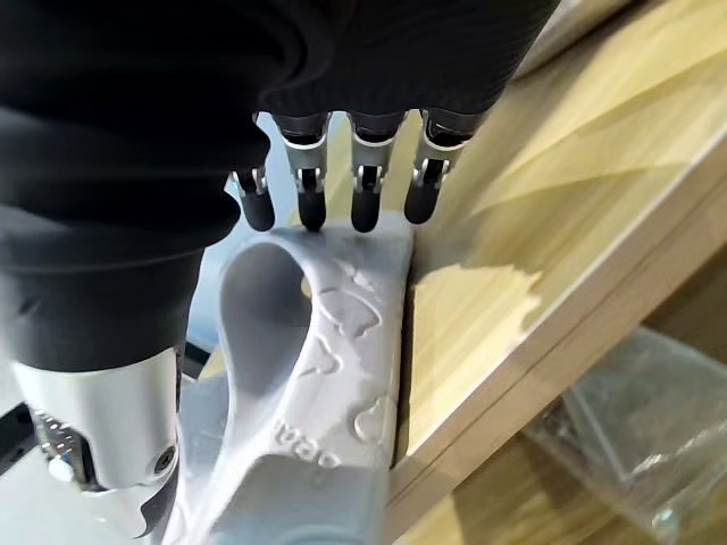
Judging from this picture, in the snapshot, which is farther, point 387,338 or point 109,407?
point 387,338

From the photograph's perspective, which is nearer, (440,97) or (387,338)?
(440,97)

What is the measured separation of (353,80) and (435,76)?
0.014m

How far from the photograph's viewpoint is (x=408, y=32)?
54 mm

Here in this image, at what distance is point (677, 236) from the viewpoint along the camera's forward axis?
66mm

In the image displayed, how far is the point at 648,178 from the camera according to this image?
70 millimetres

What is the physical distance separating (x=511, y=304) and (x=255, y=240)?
3.69 inches

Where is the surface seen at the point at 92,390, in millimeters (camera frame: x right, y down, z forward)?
(-49, 19, 69)

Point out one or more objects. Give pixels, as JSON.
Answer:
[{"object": "clear plastic bag", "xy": [636, 454]}]

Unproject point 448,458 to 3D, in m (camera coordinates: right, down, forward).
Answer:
(0.026, 0.042, 0.090)

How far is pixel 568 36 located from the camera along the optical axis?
0.145 metres

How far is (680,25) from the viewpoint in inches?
3.44

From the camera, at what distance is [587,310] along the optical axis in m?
0.073

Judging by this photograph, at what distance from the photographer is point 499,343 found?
0.268 feet

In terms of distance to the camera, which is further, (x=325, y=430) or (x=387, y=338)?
(x=387, y=338)

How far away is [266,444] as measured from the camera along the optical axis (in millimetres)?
84

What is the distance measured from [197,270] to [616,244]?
82mm
